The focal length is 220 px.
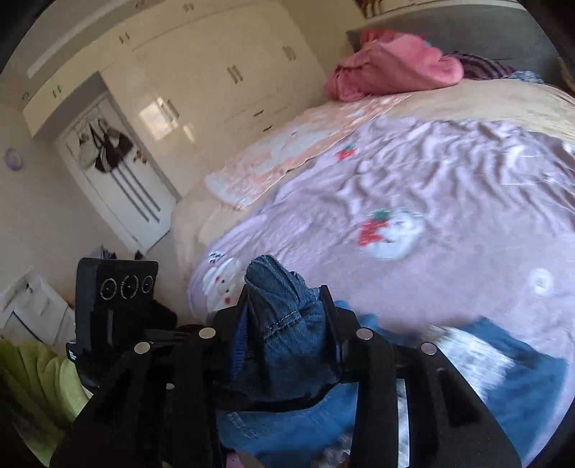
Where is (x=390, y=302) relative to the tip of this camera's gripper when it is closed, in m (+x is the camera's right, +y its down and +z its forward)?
(0.108, 0.032, 0.074)

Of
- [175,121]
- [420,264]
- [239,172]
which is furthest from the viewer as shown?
[175,121]

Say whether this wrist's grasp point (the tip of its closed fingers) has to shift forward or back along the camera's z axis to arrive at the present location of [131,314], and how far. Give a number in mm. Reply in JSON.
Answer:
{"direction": "forward", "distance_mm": 27}

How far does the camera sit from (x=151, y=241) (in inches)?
99.57

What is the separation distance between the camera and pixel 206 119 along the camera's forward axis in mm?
1935

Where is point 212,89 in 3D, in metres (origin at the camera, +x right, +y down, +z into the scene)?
(-0.759, -1.527, 1.830)

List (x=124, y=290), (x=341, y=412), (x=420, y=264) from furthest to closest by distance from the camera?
(x=420, y=264) > (x=124, y=290) > (x=341, y=412)

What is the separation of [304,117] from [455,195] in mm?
1335

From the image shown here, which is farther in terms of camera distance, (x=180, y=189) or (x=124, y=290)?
(x=180, y=189)

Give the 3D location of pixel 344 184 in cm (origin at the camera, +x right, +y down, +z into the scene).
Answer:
(11.1, -9.8, 39.3)

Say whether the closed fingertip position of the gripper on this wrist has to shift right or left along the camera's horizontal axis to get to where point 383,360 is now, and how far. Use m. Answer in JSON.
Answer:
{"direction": "right", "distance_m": 0.032}

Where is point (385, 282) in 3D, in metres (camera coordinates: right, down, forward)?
(0.111, 0.051, 0.224)

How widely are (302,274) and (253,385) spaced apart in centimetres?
20.9

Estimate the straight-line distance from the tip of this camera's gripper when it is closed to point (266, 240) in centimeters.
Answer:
27.6

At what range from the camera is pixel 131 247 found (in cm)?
239.9

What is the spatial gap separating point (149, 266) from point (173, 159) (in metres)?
2.19

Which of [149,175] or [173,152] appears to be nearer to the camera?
[173,152]

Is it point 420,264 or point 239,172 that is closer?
point 420,264

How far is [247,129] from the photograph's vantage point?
217.3 centimetres

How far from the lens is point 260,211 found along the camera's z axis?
19.96 inches

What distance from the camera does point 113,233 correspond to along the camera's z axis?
7.219 feet

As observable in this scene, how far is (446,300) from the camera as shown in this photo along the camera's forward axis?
16.9 cm

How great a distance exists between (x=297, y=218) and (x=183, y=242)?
1.327 ft

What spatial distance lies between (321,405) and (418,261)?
0.641ft

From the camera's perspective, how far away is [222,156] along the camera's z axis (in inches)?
85.21

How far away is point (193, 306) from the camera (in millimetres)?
423

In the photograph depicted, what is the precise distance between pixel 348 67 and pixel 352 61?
0.06m
